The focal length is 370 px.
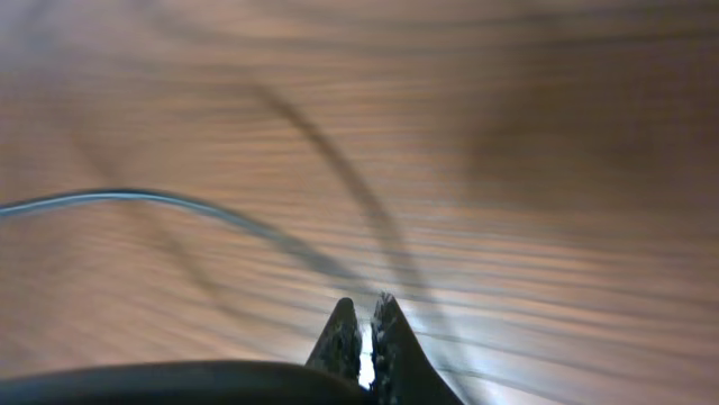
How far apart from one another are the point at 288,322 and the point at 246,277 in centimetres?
3.4

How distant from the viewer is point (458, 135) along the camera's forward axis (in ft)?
0.543

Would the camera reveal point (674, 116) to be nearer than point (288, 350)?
Yes

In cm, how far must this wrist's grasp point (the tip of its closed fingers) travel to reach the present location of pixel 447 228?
8.7

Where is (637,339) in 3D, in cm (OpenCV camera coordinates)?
(11.2, 5.5, 14.3)

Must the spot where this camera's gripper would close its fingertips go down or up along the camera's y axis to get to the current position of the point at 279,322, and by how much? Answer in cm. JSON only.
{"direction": "down", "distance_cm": 3.1}

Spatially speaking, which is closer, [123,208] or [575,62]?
[575,62]

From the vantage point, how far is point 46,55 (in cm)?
25.7

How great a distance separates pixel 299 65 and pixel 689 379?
0.709 feet

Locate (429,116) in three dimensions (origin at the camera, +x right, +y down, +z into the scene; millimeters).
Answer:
(34, -39, 170)

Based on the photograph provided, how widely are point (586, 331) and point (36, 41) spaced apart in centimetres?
38.3

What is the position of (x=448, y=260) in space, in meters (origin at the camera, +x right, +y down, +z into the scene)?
(0.043, 0.027, 0.167)

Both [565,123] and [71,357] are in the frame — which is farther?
[71,357]

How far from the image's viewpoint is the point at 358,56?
0.181 m

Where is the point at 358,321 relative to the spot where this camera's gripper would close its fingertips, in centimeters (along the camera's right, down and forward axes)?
(0.2, 2.5, 8.7)

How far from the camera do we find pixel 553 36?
0.500ft

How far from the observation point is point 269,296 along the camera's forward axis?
19.8 centimetres

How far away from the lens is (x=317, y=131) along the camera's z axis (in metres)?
0.188

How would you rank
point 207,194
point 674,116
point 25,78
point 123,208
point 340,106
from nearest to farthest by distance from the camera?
1. point 674,116
2. point 340,106
3. point 207,194
4. point 123,208
5. point 25,78

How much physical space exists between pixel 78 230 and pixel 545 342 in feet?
0.950

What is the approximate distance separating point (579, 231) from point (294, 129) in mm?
141

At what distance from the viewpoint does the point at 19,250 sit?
26.8 cm

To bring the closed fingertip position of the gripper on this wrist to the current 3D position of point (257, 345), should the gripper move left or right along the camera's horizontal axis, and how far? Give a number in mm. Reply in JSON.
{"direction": "left", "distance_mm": 54}

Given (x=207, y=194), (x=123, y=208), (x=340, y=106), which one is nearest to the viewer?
(x=340, y=106)

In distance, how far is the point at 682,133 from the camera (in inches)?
5.44

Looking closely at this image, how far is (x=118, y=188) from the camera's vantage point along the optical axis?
23.5 cm

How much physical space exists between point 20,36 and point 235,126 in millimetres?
204
